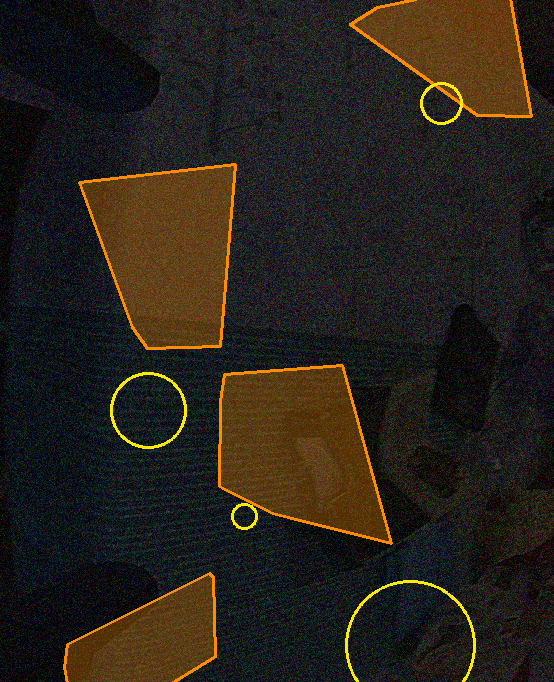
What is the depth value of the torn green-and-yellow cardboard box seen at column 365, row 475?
around 28cm
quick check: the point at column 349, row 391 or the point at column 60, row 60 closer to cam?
the point at column 60, row 60
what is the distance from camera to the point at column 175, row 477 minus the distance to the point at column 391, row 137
around -8cm
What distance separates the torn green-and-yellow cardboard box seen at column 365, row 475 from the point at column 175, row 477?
around 10cm
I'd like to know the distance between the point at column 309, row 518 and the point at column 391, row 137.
around 22cm
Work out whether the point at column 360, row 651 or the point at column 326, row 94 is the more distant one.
the point at column 360, row 651
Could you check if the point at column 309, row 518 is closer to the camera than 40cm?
yes
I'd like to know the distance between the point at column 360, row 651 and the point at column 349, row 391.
around 18cm
